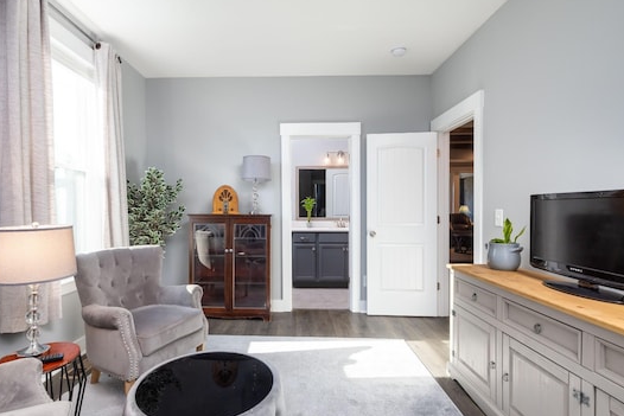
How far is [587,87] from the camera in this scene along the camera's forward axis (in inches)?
72.7

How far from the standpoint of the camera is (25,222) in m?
1.81

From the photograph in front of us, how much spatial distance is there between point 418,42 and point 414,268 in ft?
7.57

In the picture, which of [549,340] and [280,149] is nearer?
[549,340]

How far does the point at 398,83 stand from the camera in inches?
153

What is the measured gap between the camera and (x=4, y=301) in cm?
170

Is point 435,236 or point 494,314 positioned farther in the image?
point 435,236

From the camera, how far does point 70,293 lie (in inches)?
94.1

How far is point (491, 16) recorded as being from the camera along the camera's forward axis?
8.91 ft

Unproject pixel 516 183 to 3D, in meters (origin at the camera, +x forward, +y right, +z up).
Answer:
(2.41, 1.46, 0.17)

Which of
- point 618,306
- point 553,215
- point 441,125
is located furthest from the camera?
point 441,125

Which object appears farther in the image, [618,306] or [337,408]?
[337,408]

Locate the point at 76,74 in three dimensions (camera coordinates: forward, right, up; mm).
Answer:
(2555, -1960, 1111)

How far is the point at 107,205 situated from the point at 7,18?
4.75ft

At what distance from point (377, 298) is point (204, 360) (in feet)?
7.99

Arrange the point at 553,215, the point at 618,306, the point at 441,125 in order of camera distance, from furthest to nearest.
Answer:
the point at 441,125 > the point at 553,215 > the point at 618,306

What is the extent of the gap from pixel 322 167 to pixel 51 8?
3.92 m

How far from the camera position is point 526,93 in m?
2.32

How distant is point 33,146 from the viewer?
1927 millimetres

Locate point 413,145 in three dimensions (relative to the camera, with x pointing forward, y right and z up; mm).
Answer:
(3679, 1118, 696)

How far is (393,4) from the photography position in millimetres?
2522

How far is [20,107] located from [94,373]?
1791 millimetres

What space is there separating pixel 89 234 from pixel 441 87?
150 inches
